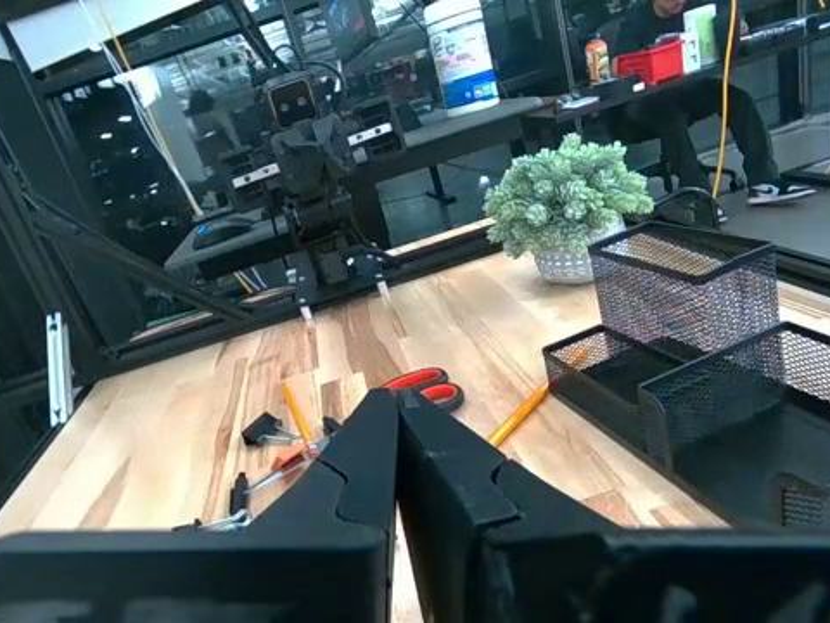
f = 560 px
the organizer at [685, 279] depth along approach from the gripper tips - 20 centimetres.
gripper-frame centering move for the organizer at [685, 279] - 18 centimetres to the right, then 4 centimetres down.
